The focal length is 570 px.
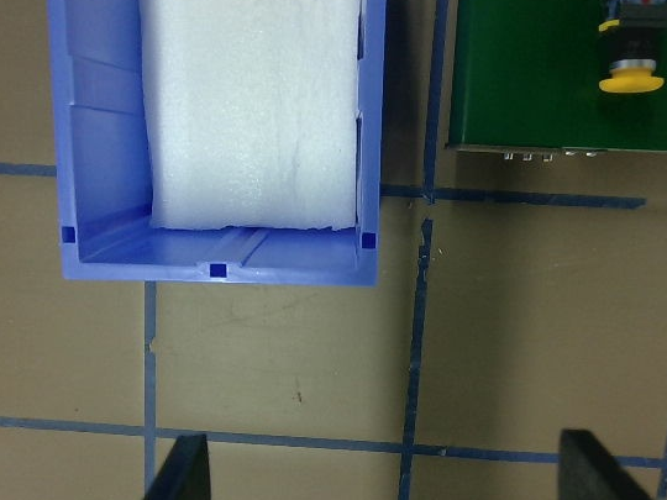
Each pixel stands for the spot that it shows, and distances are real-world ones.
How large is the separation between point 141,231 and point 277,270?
0.144 metres

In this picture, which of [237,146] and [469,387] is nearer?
[237,146]

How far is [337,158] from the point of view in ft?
1.475

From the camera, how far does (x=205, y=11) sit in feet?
1.419

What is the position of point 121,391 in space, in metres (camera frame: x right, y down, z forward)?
(-0.194, 0.130, 0.528)

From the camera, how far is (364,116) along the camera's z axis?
0.341 metres

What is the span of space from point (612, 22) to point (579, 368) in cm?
29.3

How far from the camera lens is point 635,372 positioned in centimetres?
51.3

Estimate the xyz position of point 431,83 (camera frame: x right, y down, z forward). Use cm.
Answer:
(8.1, -13.7, 46.8)

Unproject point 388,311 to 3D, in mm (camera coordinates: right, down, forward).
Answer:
(49, 55, 507)

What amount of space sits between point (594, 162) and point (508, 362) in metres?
0.188

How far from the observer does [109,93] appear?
395mm

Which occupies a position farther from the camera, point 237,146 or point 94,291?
point 94,291

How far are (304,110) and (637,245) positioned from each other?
0.306 m

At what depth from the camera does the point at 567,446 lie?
5.50 inches

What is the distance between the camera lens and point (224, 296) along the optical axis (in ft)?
1.667

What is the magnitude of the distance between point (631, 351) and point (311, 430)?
296mm

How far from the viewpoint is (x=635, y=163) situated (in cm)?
47.7

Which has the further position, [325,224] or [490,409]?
[490,409]

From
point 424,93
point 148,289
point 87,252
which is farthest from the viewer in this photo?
point 148,289

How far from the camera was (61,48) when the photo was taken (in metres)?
0.339

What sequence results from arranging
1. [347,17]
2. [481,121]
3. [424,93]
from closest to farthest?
[481,121], [347,17], [424,93]
